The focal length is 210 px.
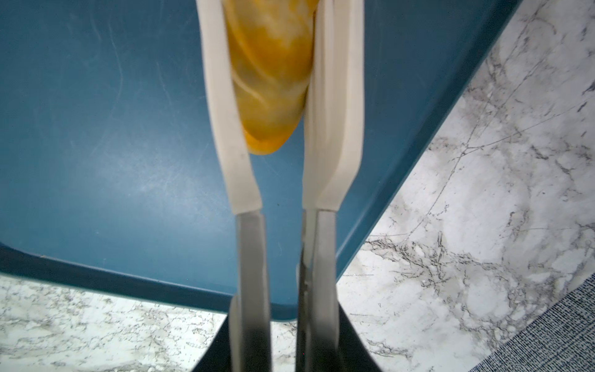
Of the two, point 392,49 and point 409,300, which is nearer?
point 392,49

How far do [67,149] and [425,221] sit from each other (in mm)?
285

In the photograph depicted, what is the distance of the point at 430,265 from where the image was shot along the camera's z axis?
0.790ft

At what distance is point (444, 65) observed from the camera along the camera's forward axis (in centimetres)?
14.5

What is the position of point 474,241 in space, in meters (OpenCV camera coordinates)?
(0.194, 0.057, 0.240)

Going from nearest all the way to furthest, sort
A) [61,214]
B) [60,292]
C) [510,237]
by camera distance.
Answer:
[61,214] → [60,292] → [510,237]

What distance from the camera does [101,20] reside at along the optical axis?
0.323ft

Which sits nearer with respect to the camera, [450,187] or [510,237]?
[450,187]

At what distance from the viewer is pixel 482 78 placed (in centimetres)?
16.3

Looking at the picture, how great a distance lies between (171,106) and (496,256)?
0.360 metres

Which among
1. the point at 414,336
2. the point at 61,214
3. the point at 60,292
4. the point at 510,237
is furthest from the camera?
the point at 414,336

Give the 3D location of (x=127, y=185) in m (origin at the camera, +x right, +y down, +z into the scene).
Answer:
(-0.113, 0.000, 0.134)

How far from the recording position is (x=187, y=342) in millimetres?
214

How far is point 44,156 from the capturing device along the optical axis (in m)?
0.118

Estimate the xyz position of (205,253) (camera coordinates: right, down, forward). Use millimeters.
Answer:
(-75, 51, 168)

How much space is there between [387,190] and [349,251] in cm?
6.1

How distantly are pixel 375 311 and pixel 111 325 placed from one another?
0.886ft

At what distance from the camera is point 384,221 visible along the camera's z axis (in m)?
0.201

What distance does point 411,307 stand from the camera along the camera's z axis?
26.7 centimetres

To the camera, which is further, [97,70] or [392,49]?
[392,49]

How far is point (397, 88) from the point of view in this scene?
0.475ft

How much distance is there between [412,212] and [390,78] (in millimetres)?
119

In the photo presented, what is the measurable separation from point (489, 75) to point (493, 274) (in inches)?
9.15
